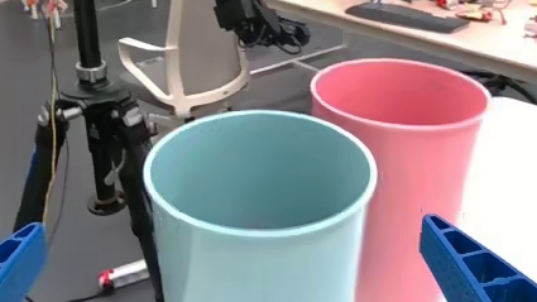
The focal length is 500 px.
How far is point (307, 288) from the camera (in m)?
0.309
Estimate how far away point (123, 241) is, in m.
1.909
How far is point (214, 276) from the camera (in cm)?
30.4
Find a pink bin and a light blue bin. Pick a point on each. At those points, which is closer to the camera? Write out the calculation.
Pink bin: at (411, 192), depth ~ 42.3 cm
Light blue bin: at (259, 281), depth ~ 29.8 cm
Comparison: 29.8 < 42.3
Closer to the camera: light blue bin
